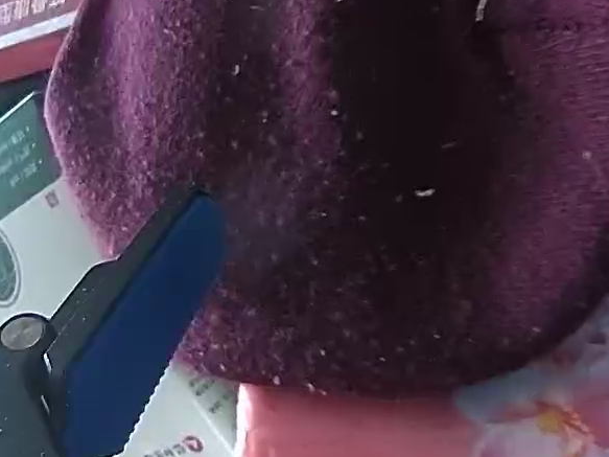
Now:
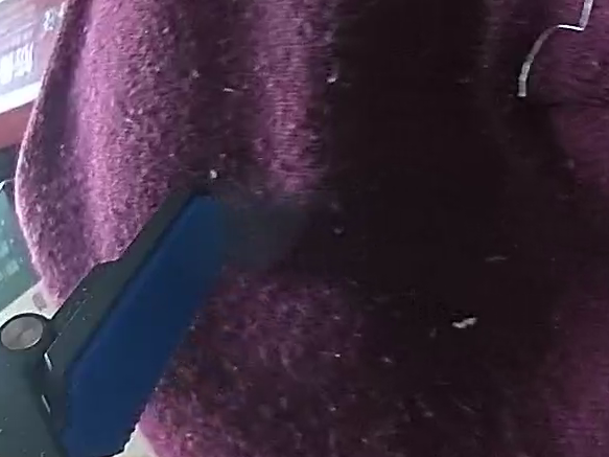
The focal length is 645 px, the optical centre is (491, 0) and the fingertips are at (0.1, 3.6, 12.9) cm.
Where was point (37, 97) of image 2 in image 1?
[72, 23]
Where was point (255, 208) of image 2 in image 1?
[269, 99]
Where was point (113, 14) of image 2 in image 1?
out of view
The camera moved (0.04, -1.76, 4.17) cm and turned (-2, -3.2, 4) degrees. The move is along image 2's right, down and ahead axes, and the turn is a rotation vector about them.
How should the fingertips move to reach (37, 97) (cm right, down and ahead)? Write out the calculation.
Match in image 1: (72, 23)
Lens distortion: too large to triangulate
Depth by eye ≈ 14.4 cm
Right of the camera ≈ -12.6 cm
Down from the camera ≈ 2.7 cm
Offset = (right, down, depth) − fingertips = (-12.6, 2.7, 14.4) − (0.1, 3.6, 12.9) = (-12.7, -0.9, 1.5) cm
Between the fingers? no
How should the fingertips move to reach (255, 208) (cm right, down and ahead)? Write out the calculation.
Match in image 1: (269, 99)
Lens distortion: too large to triangulate
Depth by eye ≈ 11.3 cm
Right of the camera ≈ -4.5 cm
Down from the camera ≈ 4.0 cm
Offset = (right, down, depth) − fingertips = (-4.5, 4.0, 11.3) − (0.1, 3.6, 12.9) = (-4.6, 0.4, -1.6) cm
Between the fingers? maybe
